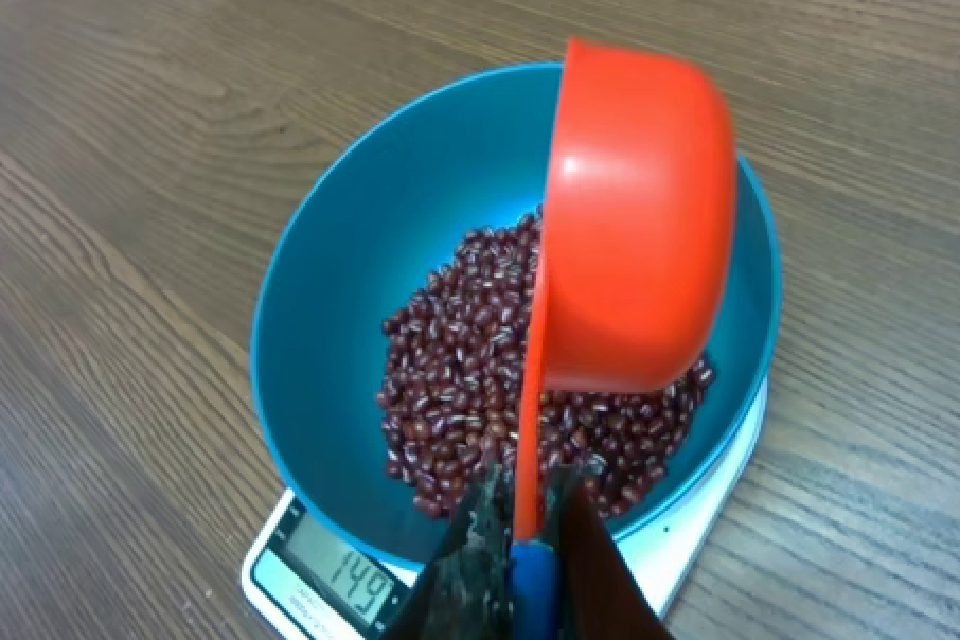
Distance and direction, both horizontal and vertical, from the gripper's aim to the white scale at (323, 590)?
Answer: Left: 8.8 centimetres, down: 15.7 centimetres.
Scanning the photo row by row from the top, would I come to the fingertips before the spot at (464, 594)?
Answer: Yes.
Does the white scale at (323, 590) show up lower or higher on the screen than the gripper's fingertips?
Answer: Lower.
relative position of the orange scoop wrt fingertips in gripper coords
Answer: Right: 1.2 centimetres, up: 4.1 centimetres, forward: 1.2 centimetres.
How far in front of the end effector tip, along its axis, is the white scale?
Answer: Approx. 11.8 centimetres.
